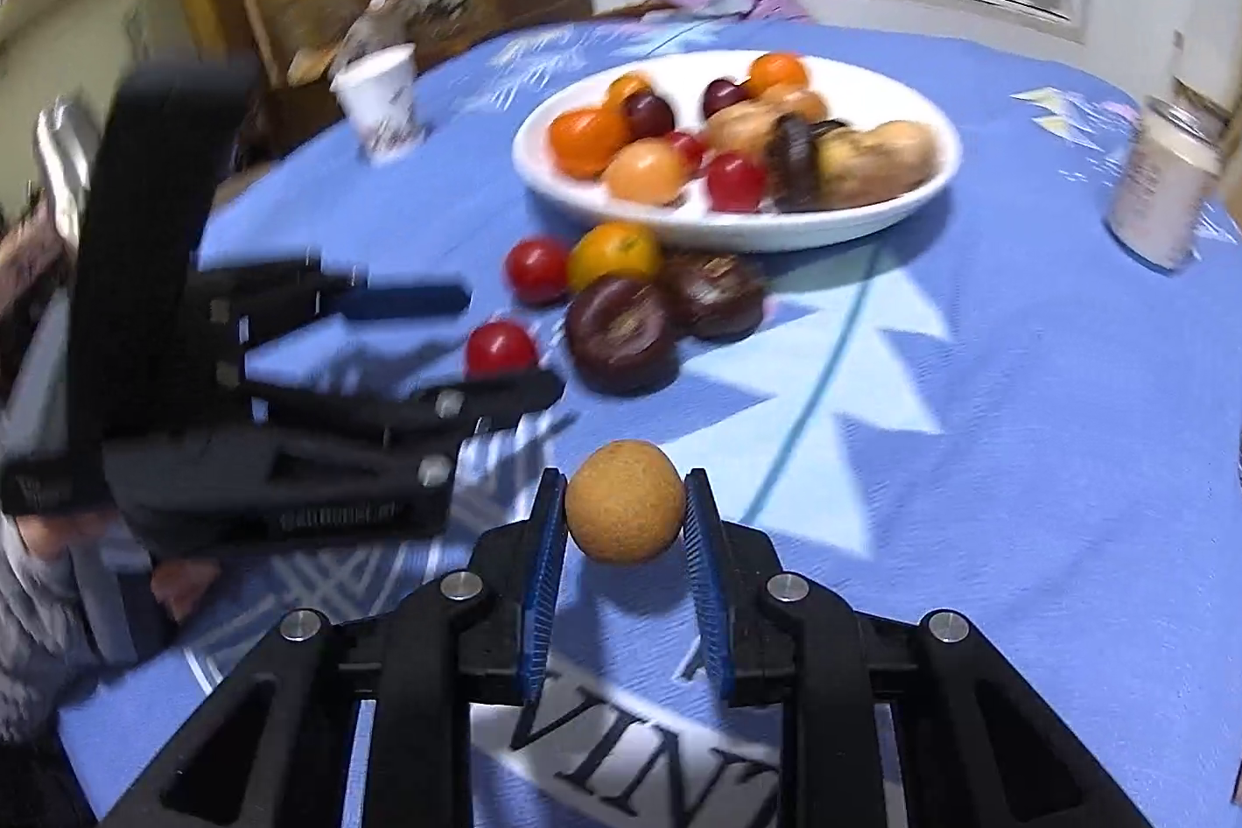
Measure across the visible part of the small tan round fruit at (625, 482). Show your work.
Real size ≈ 2.7 cm
Edges: (625, 439), (625, 564)
Apparent size = 564 - 439 = 125 px
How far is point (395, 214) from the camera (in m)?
0.333
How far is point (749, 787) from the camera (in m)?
0.094
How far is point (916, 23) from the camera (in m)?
1.032
